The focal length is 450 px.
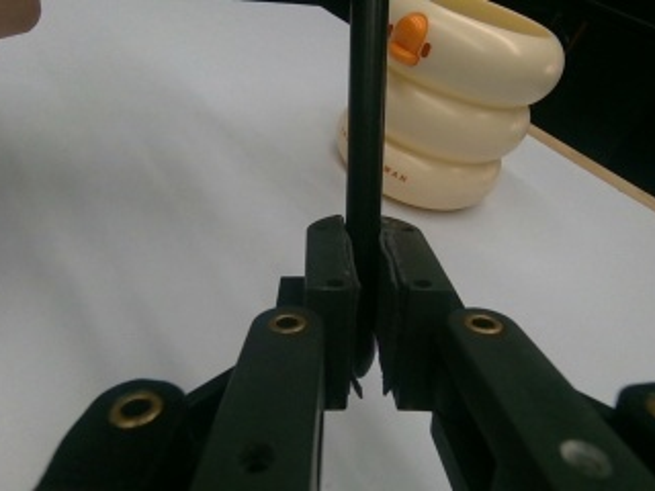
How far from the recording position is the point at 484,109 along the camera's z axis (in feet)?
0.703

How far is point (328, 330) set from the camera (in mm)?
78

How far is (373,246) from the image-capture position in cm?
9.8

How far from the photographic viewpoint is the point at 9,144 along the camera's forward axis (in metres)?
0.205

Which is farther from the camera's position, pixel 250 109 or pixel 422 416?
pixel 250 109

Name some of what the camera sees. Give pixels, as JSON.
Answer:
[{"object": "black handle", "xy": [363, 123]}]

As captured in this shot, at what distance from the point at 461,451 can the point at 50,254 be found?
0.525 feet

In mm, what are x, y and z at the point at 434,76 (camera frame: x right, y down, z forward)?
(49, -77, 203)

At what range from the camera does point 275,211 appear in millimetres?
218

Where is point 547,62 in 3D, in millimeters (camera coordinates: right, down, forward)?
(102, -85, 206)

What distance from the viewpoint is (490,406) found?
0.055 meters

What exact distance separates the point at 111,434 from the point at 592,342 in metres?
0.216

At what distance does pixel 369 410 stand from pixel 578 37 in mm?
1800

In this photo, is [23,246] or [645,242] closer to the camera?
[23,246]

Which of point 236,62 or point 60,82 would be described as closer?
point 60,82

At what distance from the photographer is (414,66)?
0.203 metres

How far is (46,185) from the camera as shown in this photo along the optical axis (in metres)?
0.191
